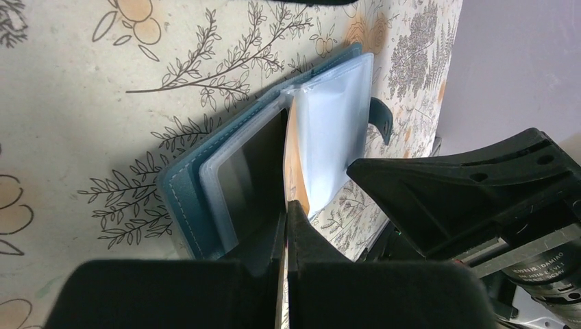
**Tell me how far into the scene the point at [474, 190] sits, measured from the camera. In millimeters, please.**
185 mm

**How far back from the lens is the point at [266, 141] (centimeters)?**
13.4 cm

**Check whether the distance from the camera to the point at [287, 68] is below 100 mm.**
No

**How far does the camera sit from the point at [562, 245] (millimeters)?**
173 mm

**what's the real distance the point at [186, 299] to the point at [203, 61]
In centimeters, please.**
9.6 cm

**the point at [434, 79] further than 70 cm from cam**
No

